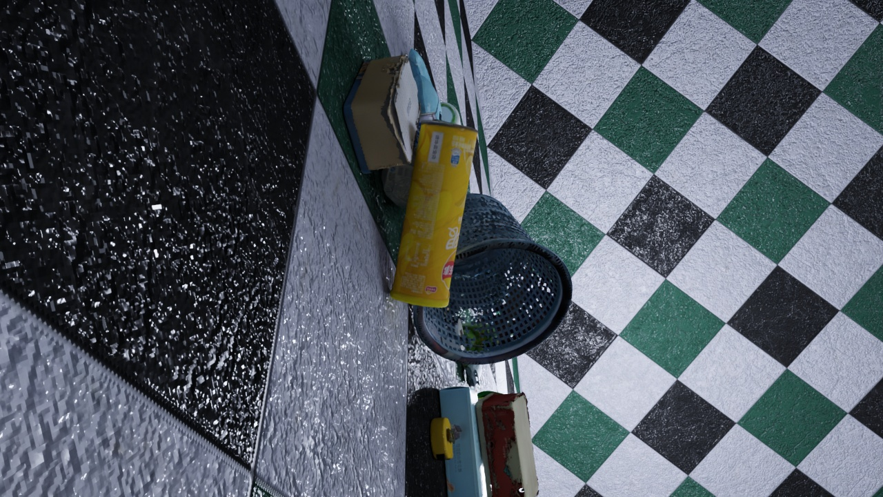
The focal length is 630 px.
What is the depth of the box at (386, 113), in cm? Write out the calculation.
Opposite edges: (380, 58), (380, 170)
Actual span across the line of sight ≈ 13.1 cm
Apparent span = 170 - 58 = 112 px
Distance from the camera = focal length × actual span / apparent span = 630 × 13.1 / 112 = 73.7 cm
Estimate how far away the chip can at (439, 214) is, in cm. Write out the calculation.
Opposite edges: (450, 123), (418, 305)
Actual span across the line of sight ≈ 21.9 cm
Apparent span = √((450 - 418)² + (305 - 123)²) = 185 px
Distance from the camera = focal length × actual span / apparent span = 630 × 21.9 / 185 = 74.6 cm
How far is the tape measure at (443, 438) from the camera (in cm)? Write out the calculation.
Opposite edges: (441, 417), (440, 459)
Actual span across the line of sight ≈ 5.9 cm
Apparent span = √((441 - 440)² + (459 - 417)²) = 42 px
Distance from the camera = focal length × actual span / apparent span = 630 × 5.9 / 42 = 88.5 cm
